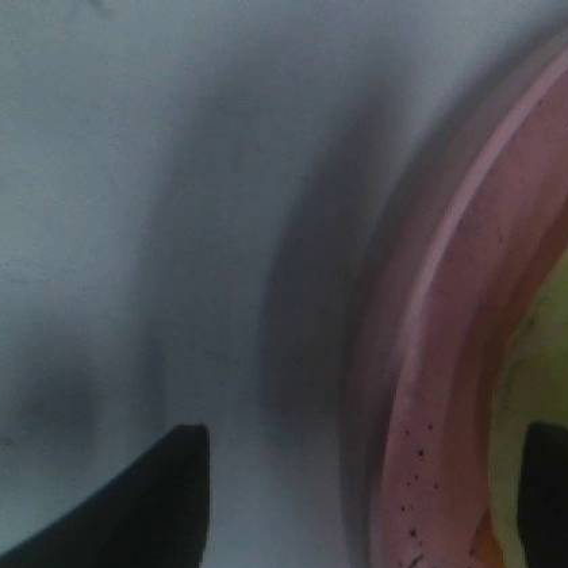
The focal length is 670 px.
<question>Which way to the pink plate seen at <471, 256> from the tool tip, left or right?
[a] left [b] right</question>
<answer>b</answer>
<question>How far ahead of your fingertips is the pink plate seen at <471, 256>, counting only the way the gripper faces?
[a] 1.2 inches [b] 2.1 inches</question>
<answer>b</answer>
